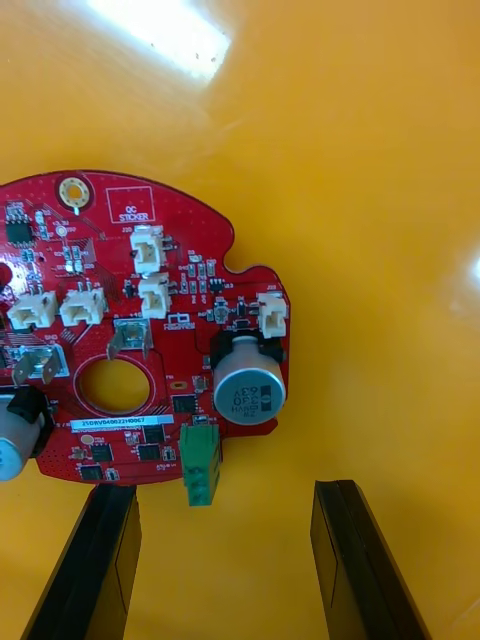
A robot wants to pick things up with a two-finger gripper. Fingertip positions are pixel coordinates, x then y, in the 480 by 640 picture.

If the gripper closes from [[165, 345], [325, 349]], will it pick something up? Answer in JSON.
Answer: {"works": true}

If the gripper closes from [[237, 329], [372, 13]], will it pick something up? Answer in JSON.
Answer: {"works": false, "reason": "finger_hits_object"}

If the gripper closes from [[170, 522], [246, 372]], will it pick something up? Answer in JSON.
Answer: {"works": false, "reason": "blocked"}

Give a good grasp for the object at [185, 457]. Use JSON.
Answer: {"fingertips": [[144, 457], [258, 451]]}

